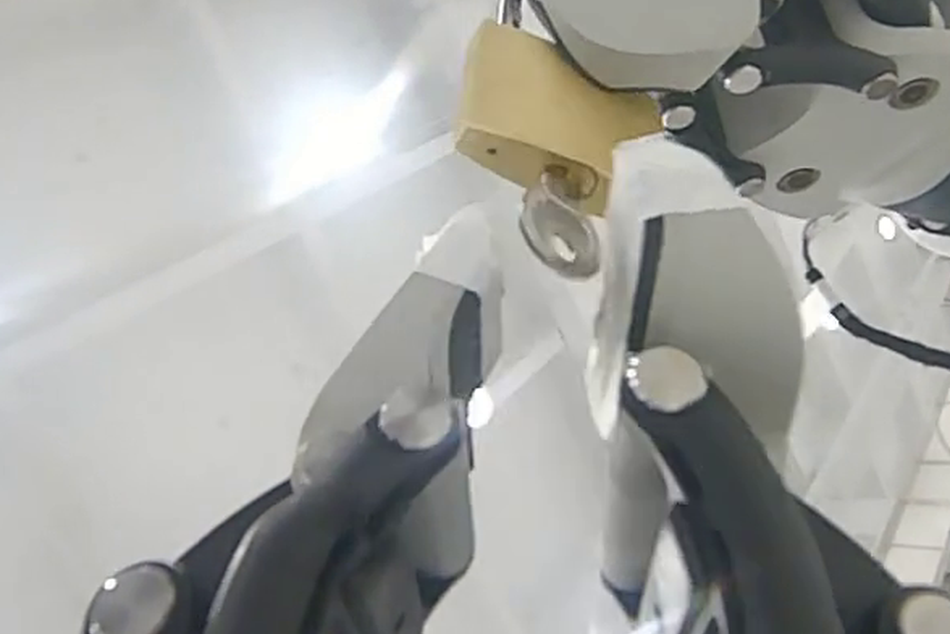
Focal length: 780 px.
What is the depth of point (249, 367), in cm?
302.1
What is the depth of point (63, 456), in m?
2.53
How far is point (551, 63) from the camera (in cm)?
16.1
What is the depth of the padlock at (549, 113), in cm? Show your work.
Actual span ~ 2.7 cm
Edges: (512, 182), (574, 68)
Apparent span = sqrt((574 - 512)**2 + (182 - 68)**2) = 130 px
Distance = focal length * actual span / apparent span = 780 * 2.7 / 130 = 16.2 cm
